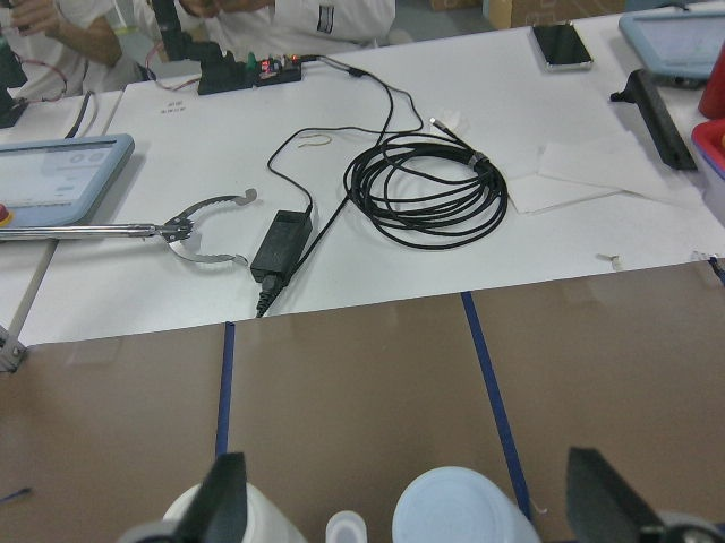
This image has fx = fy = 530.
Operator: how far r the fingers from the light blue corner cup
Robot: 12.7 cm
